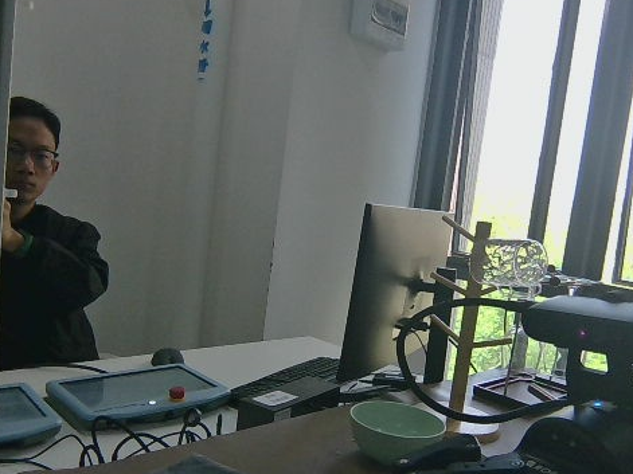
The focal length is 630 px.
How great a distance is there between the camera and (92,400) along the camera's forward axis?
113.9cm

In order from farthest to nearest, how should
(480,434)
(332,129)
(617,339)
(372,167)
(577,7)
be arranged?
(372,167)
(332,129)
(577,7)
(480,434)
(617,339)

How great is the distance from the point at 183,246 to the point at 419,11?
1564 millimetres

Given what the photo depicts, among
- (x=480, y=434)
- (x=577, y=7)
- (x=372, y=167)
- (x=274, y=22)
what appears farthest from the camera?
(x=372, y=167)

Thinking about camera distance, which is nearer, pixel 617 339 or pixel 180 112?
pixel 617 339

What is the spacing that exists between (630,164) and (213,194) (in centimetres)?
181.9

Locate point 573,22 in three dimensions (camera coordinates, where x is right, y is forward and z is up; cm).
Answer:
(56.5, 138.8, 47.3)

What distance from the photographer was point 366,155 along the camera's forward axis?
2.87m

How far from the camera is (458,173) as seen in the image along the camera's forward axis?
3.30 m

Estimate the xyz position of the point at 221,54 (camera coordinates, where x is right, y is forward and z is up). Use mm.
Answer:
(-390, 2630, 748)

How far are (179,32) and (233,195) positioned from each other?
721mm

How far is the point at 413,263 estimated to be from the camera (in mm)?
1262

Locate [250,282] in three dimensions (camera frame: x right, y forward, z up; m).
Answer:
(-0.271, 2.582, -0.189)

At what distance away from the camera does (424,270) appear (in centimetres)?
132.5

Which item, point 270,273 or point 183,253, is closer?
point 270,273

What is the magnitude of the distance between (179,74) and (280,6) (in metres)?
0.53

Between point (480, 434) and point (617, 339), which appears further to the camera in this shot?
point (480, 434)

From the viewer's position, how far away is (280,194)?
2500mm

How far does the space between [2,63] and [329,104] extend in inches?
83.37

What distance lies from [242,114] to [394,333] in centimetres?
160.2

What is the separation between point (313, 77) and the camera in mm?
2556

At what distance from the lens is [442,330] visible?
1255 millimetres

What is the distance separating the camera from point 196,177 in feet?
8.71
